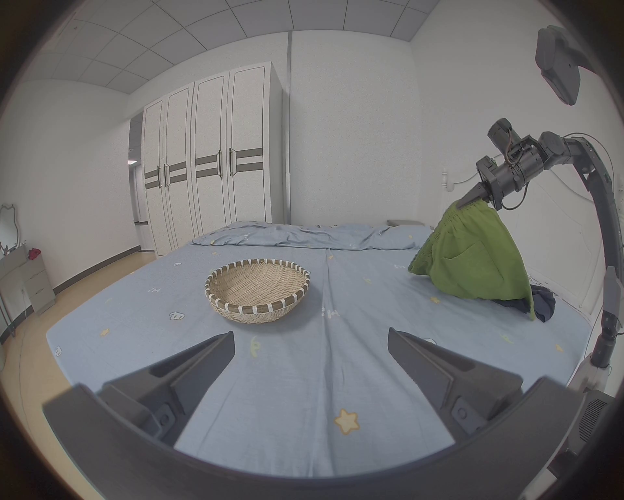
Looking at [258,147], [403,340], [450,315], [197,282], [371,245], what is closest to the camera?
[403,340]

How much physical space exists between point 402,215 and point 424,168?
1.993ft

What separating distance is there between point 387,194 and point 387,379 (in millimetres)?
1916

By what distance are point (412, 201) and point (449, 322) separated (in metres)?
1.845

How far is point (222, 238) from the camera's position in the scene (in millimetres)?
970

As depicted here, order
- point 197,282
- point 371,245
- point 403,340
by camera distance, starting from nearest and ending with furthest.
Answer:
point 403,340 < point 197,282 < point 371,245

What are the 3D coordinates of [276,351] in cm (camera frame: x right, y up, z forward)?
(-6.8, -19.4, 29.1)

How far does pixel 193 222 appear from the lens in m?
1.452

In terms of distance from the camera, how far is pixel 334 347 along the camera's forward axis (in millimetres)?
303

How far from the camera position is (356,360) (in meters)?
0.271

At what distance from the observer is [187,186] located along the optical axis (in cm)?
133.4

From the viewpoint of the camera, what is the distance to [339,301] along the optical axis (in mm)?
447

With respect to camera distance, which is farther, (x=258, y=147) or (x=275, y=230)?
(x=258, y=147)

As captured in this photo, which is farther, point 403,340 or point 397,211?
point 397,211

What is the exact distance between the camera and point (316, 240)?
91.9 centimetres

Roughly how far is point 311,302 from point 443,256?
1.218 ft

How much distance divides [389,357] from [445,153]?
1.752 metres

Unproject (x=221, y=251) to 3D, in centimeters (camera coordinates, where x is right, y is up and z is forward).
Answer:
(-48.3, -0.4, 83.6)

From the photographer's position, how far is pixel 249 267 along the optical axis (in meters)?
0.536

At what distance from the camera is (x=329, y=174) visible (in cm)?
174.9

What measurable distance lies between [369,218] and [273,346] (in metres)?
1.819

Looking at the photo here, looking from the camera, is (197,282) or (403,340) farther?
(197,282)

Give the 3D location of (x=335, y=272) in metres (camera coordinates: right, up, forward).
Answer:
(0.086, -0.082, 0.613)
